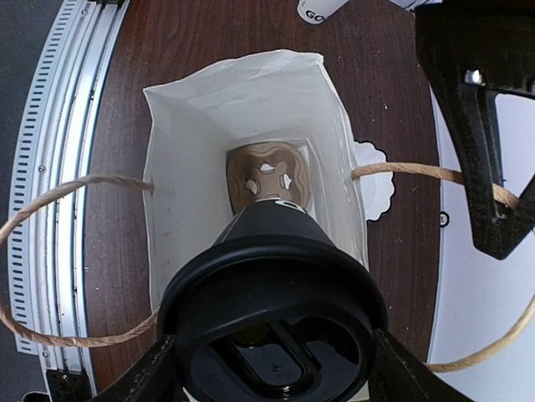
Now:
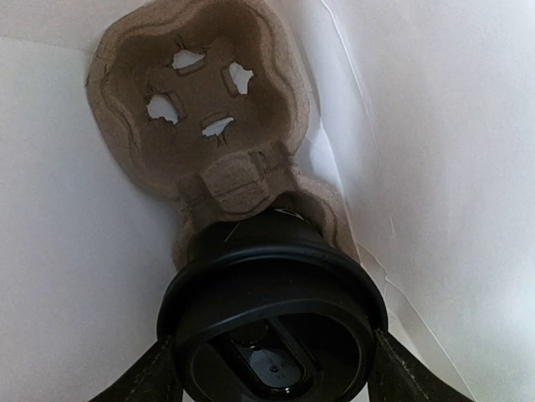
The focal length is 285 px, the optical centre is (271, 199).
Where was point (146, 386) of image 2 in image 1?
on the gripper
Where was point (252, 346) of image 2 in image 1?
moved
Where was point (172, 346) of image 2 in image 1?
on the gripper
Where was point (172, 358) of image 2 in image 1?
on the gripper
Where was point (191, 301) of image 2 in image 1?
on the gripper
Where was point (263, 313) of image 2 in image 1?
on the gripper
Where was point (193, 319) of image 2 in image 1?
on the gripper
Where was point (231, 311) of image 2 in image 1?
on the gripper
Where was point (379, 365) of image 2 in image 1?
on the gripper
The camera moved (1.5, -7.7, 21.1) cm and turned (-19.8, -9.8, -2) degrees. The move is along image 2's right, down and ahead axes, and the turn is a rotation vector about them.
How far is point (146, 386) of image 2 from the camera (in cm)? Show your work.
Match in image 1: it moves with the camera, so can't triangulate
Depth ≈ 5.9 cm
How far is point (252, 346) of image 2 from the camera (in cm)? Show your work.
Match in image 1: it moved, so can't triangulate
Depth ≈ 8.0 cm
